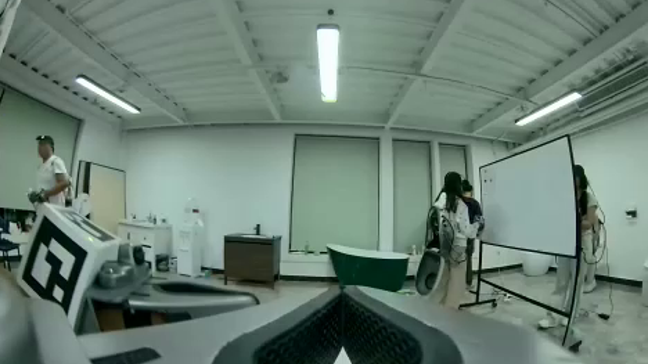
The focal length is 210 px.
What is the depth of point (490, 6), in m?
1.506
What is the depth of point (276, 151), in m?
4.009
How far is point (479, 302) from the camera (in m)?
2.169
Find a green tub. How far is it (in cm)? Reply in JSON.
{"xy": [374, 267], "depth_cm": 289.2}
